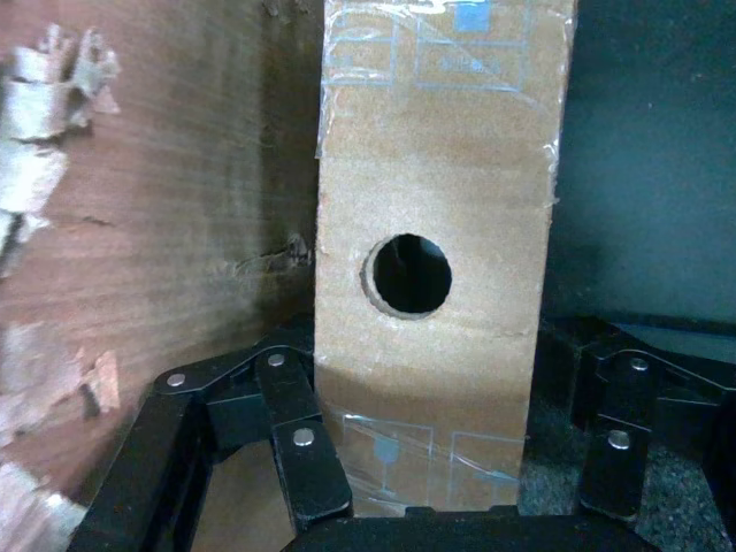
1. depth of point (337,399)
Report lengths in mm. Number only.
121
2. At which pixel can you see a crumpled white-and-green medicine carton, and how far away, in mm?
not visible
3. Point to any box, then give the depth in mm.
(429,173), 109 mm
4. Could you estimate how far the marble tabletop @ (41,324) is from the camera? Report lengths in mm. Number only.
no marble tabletop visible
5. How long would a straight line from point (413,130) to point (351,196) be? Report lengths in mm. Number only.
20
